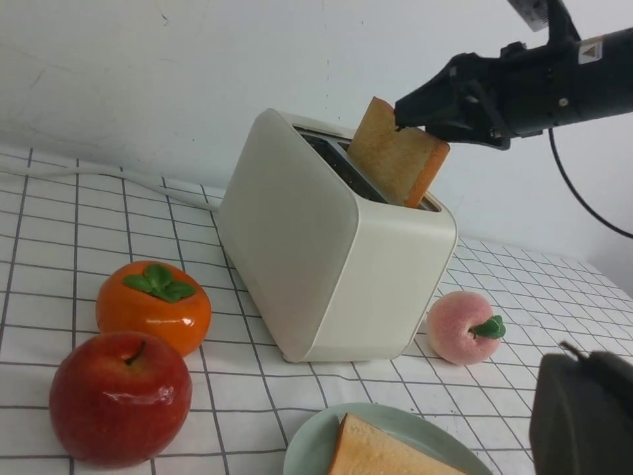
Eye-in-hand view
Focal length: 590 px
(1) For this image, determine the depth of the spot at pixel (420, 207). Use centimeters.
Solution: About 50.4 centimeters.
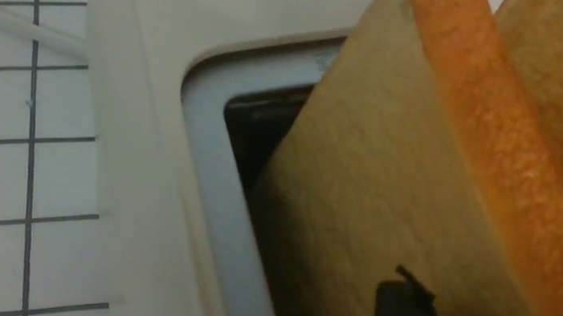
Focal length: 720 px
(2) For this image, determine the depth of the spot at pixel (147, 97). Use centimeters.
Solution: About 16.1 centimeters.
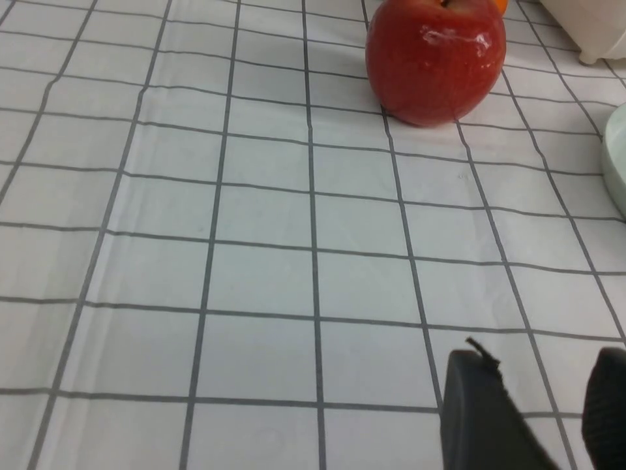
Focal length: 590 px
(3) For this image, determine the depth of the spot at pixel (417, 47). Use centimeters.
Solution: About 30.0 centimeters.
